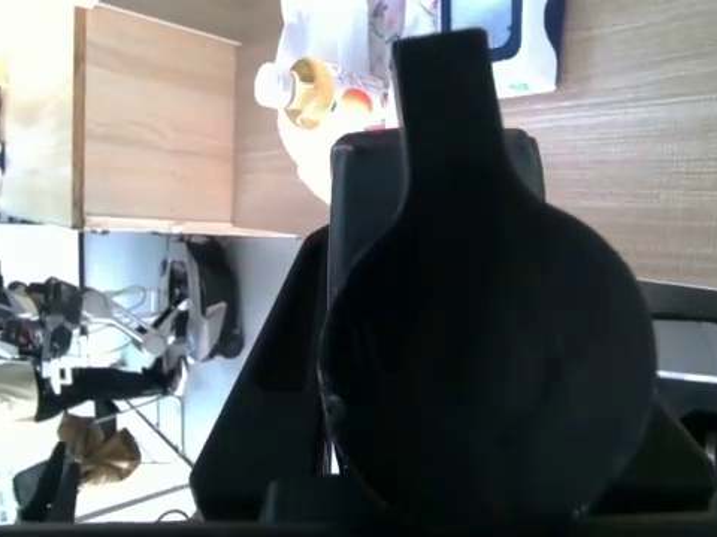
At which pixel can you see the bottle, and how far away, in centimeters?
(306,87), 47.3 centimeters

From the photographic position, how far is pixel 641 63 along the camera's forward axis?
35.9 cm

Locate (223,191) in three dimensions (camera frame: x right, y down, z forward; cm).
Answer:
(-24.8, -14.2, 90.1)

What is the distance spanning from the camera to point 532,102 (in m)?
0.429

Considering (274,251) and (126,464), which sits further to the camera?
(126,464)

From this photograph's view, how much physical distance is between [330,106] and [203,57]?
477 millimetres

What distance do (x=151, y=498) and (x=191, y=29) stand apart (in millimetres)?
2600

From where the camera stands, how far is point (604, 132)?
379 millimetres

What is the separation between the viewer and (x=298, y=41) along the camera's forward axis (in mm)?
644

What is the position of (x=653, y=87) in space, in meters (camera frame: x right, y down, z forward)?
(0.218, -0.135, 0.352)

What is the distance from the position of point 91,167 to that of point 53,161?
0.143m

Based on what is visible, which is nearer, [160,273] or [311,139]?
[311,139]

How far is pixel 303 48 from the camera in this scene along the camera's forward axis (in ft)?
2.102

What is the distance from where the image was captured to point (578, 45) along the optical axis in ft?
1.304

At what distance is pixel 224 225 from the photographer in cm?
90.5

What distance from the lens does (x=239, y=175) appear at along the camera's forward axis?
0.875 m

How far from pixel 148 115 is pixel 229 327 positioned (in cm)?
163.7

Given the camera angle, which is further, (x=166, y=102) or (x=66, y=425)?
(x=66, y=425)
